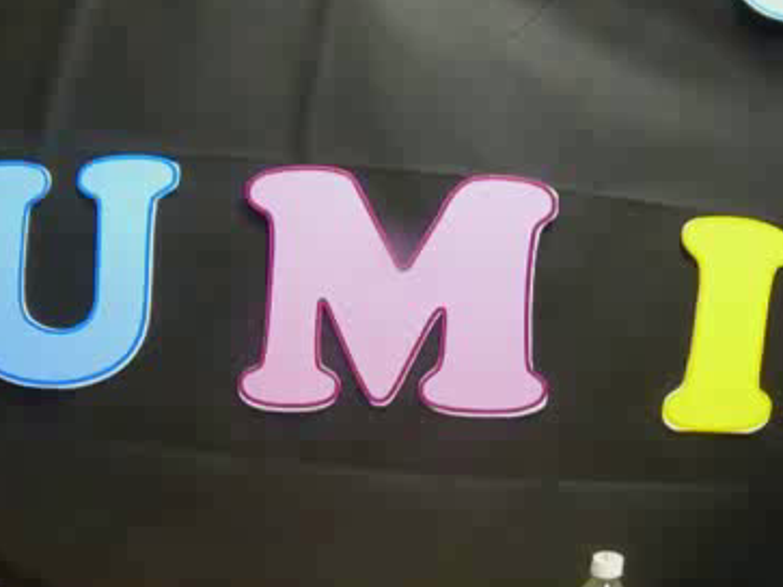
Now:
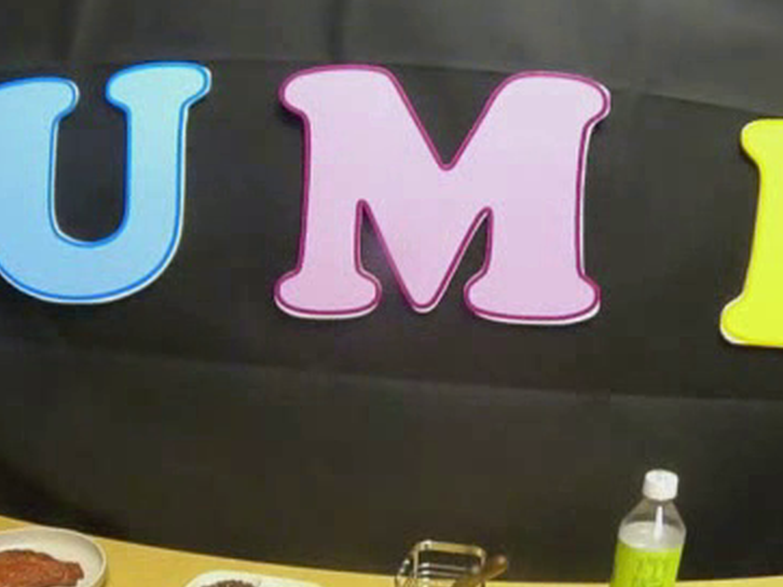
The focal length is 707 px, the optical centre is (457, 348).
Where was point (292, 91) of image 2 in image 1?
[257, 190]
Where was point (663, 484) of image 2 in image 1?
[610, 563]
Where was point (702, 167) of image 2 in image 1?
[645, 264]
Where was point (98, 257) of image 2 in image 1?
[66, 344]
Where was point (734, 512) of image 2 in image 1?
[679, 586]
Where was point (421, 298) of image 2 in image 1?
[378, 393]
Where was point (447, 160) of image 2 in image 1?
[404, 262]
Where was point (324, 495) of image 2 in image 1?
[284, 575]
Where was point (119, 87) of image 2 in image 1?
[91, 176]
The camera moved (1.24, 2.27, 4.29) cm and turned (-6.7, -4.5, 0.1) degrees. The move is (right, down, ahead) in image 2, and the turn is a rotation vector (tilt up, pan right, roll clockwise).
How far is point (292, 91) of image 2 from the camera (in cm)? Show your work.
In image 1: (257, 190)
Lens distortion: too large to triangulate
Depth by eye ≈ 73.9 cm
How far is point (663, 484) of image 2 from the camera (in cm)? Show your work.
In image 1: (610, 563)
Lens distortion: too large to triangulate
Depth by eye ≈ 59.4 cm
